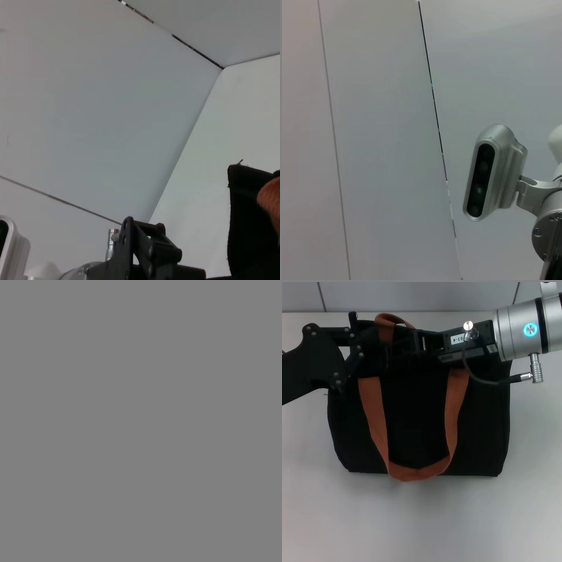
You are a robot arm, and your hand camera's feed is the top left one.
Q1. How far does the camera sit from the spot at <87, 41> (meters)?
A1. 0.708 meters

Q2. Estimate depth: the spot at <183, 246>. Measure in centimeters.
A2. 60.4 centimeters

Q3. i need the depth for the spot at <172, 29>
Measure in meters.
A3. 0.734 meters

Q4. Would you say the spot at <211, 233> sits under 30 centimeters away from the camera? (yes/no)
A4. no

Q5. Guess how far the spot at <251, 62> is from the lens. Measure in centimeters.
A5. 68.4 centimeters

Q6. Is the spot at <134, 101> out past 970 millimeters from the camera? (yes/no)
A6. no

